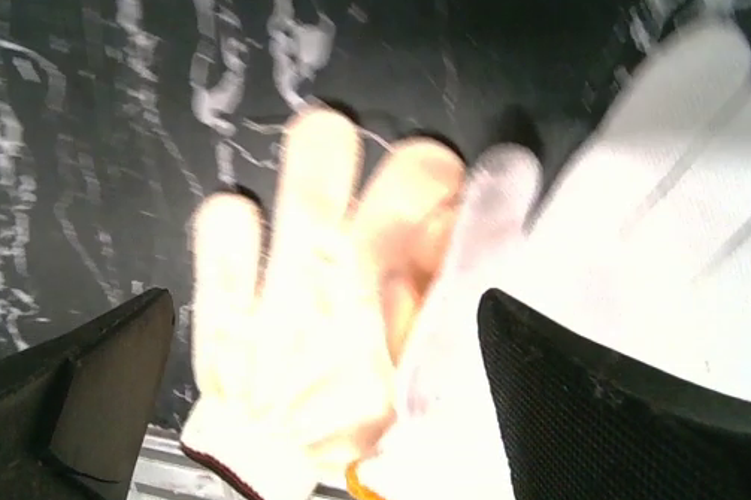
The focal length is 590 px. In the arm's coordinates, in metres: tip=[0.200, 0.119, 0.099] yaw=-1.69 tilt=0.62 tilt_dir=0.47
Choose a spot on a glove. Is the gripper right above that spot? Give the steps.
Glove: pixel (296, 344)
Going straight down, the gripper lands at: (408, 204)
Offset right in the image ≈ -0.048 m
Offset up in the image ≈ -0.072 m
Image right, in the arm's axes = (cos(yaw), sin(yaw)) = (cos(-1.69), sin(-1.69)) = (-0.119, -0.993)
Image up, in the arm's axes = (-sin(yaw), cos(yaw)) = (0.993, -0.119)
Move = offset right * image right + offset up * image up = -0.048 * (-0.119, -0.993) + (-0.072) * (0.993, -0.119) = (-0.066, 0.056) m
New position = tip + move = (0.200, 0.119) + (-0.066, 0.056) = (0.134, 0.175) m
Distance to move = sqrt((-0.066)^2 + 0.056^2) = 0.087 m
Lined up (within 0.02 m)? 0.087 >= 0.02, so no
